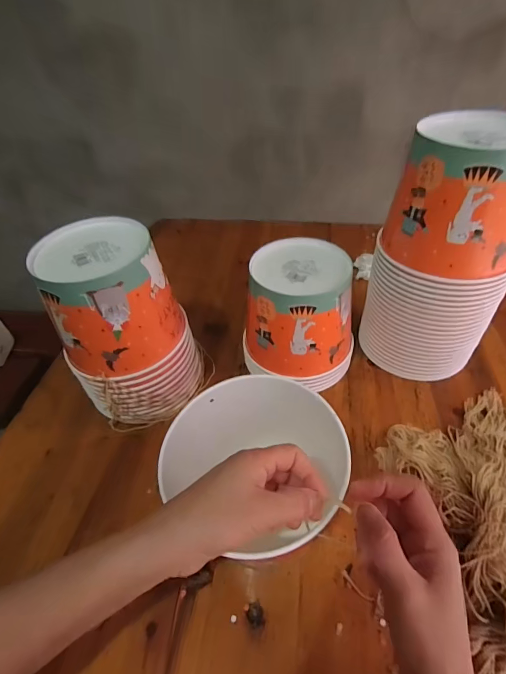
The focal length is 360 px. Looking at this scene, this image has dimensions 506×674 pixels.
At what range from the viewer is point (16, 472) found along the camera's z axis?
471mm

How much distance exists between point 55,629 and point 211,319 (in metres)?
0.476

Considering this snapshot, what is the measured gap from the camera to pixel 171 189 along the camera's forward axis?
863 mm

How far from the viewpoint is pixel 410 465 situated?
40.6 cm

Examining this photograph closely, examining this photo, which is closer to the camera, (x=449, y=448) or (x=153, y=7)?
(x=449, y=448)

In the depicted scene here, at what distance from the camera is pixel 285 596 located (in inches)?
13.93

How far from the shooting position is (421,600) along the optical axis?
0.221 m

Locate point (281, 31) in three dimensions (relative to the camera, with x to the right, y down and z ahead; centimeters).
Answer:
(5.0, -53.9, 63.4)

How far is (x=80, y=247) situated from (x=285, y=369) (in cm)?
29.2

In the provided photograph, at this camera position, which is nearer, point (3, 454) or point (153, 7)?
point (3, 454)

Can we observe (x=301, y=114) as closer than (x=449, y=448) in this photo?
No

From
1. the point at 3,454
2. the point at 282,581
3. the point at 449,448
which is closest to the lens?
the point at 282,581

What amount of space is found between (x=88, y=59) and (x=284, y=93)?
0.384m

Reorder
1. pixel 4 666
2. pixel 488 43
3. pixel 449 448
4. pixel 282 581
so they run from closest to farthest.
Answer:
pixel 4 666 → pixel 282 581 → pixel 449 448 → pixel 488 43

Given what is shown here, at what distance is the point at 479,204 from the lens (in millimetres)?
352

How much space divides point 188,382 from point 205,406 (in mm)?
150

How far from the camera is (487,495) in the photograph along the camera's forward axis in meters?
0.368

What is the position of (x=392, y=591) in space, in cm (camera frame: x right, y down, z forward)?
(8.9, 16.2, 22.9)

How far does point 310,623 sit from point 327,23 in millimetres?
853

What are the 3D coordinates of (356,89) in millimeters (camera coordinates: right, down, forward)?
(192, -458, 666)

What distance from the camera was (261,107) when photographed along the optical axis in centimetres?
72.4

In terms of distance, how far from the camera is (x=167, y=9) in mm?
632

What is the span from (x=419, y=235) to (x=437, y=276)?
5.1 centimetres
